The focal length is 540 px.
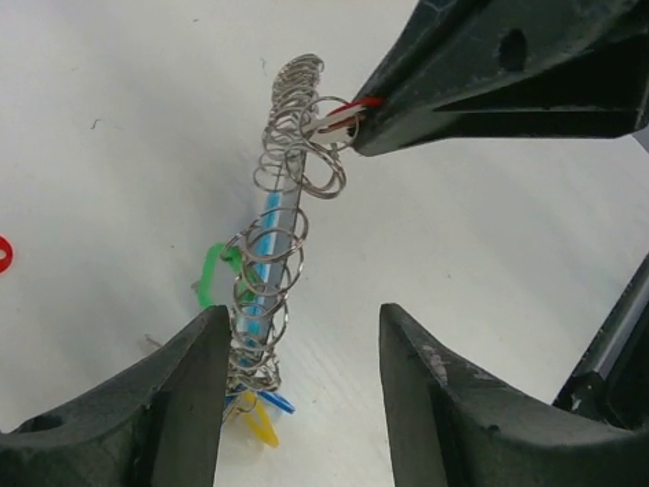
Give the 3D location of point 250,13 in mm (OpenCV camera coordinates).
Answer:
(-57, -178, 413)

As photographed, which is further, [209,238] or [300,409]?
[209,238]

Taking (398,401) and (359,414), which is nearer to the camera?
(398,401)

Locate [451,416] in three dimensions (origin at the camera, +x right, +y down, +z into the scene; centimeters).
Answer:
(1.8, 2.5, 7.7)

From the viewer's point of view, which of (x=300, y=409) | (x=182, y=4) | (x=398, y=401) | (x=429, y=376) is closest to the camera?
(x=429, y=376)

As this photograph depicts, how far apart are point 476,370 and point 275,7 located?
401 mm

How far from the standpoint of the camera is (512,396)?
0.277 ft

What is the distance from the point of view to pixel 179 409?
0.292ft

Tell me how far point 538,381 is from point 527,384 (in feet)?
0.036

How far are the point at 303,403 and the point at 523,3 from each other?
226 mm

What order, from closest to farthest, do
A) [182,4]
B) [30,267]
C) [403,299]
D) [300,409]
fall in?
[30,267], [300,409], [403,299], [182,4]

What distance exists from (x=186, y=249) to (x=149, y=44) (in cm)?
15.4

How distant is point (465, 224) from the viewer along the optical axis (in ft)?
1.316

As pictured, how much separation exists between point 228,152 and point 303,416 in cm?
16.6

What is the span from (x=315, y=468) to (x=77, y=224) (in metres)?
0.172

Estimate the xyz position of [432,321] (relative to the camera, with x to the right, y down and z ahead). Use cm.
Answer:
(6.8, 4.9, 34.2)

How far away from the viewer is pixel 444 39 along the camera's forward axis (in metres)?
0.124

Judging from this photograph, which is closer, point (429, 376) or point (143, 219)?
point (429, 376)

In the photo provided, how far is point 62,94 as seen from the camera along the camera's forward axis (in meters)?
0.304

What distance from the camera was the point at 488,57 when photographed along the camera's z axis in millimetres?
108

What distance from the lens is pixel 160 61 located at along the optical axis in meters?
0.349

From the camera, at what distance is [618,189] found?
52.5 centimetres

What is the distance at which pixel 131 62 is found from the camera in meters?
0.338
